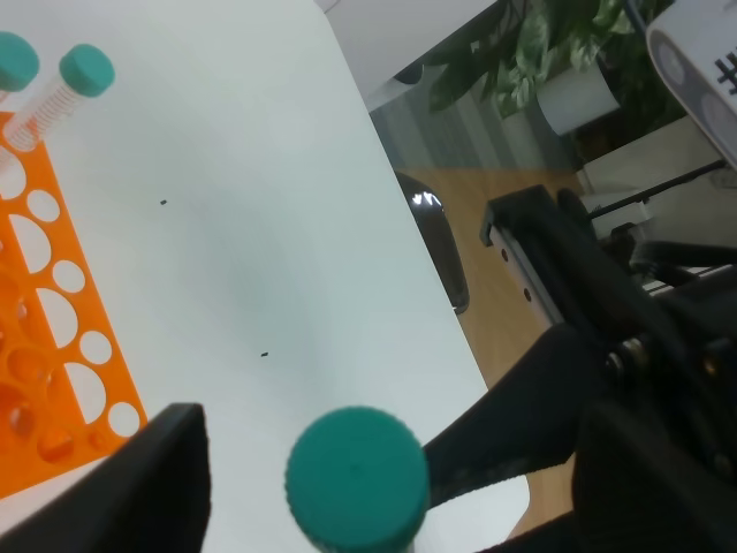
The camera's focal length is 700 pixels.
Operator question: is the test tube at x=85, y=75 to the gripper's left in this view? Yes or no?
yes
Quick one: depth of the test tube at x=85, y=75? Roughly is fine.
0.30 m
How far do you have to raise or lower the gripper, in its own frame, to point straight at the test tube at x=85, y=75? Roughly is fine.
up 0.04 m
